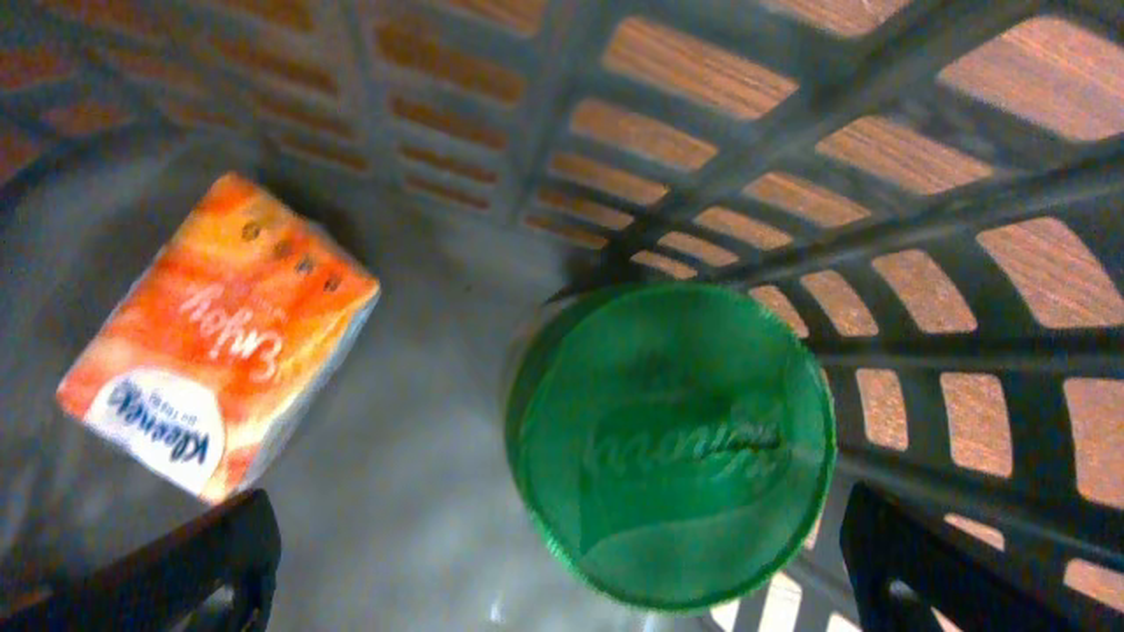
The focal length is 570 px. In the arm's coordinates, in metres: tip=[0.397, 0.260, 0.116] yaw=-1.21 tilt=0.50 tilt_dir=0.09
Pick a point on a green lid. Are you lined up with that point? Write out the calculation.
Green lid: pixel (668, 446)
Spot straight below the gripper: (544, 486)
Error right in the picture ≈ 0.024 m
Error up in the picture ≈ 0.008 m
Picture right, in the arm's axes = (cos(yaw), sin(yaw)) = (cos(-1.21), sin(-1.21)) = (0.353, -0.936)
Picture up, in the arm's axes = (-sin(yaw), cos(yaw)) = (0.936, 0.353)
Move = error right * picture right + error up * picture up = 0.024 * (0.353, -0.936) + 0.008 * (0.936, 0.353) = (0.016, -0.020) m
New position = tip + move = (0.397, 0.260) + (0.016, -0.020) = (0.413, 0.240) m
Distance to move = sqrt(0.016^2 + (-0.020)^2) = 0.026 m
Lined up (within 0.02 m)? 0.026 >= 0.02, so no
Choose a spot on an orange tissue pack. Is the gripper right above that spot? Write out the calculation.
Orange tissue pack: pixel (222, 351)
Spot straight below the gripper: (544, 486)
Error right in the picture ≈ -0.081 m
Error up in the picture ≈ 0.025 m
Picture right, in the arm's axes = (cos(yaw), sin(yaw)) = (cos(-1.21), sin(-1.21)) = (0.353, -0.936)
Picture up, in the arm's axes = (-sin(yaw), cos(yaw)) = (0.936, 0.353)
Move = error right * picture right + error up * picture up = -0.081 * (0.353, -0.936) + 0.025 * (0.936, 0.353) = (-0.005, 0.085) m
New position = tip + move = (0.397, 0.260) + (-0.005, 0.085) = (0.392, 0.345) m
Distance to move = sqrt((-0.005)^2 + 0.085^2) = 0.085 m
Lined up (within 0.02 m)? 0.085 >= 0.02, so no
